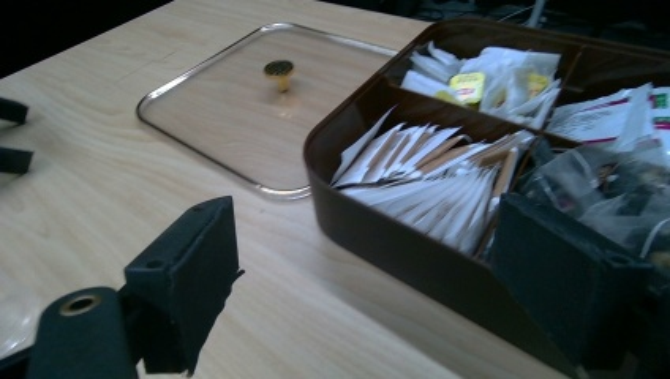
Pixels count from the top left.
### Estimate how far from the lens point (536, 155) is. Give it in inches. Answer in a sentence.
Relative to the camera, point (536, 155) sits at a depth of 9 inches.

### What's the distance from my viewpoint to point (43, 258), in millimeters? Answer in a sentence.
In camera coordinates, point (43, 258) has a depth of 256 millimeters.

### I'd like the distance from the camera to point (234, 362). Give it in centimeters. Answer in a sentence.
Relative to the camera, point (234, 362) sits at a depth of 20 centimeters.

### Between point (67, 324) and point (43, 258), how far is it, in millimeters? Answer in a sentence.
Taking depth into account, point (43, 258) and point (67, 324) are 268 millimeters apart.

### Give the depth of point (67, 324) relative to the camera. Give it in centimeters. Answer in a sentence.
The camera is separated from point (67, 324) by 5 centimeters.

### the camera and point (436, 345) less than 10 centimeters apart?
no

